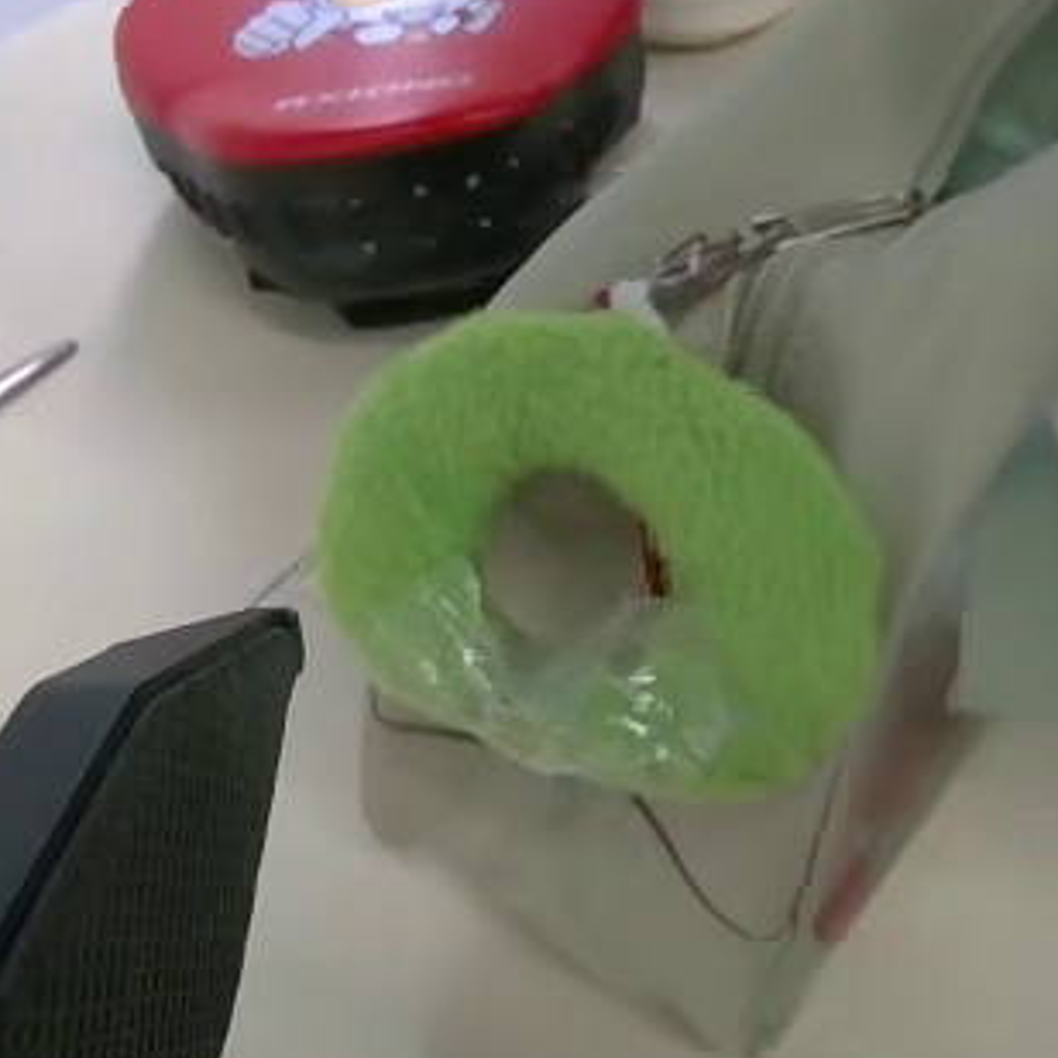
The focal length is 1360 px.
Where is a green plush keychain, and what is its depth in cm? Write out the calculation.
Position in the image: (740, 678)
Endpoints: (345, 432), (875, 677)
Size in the image = sqrt((875 - 345)^2 + (677 - 432)^2) = 584 px
Real size ≈ 7.5 cm
Depth = focal length * real size / size in the image = 1360 * 7.5 / 584 = 17.5 cm
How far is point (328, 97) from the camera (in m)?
0.42
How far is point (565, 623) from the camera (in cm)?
18.3
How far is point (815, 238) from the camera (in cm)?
20.0
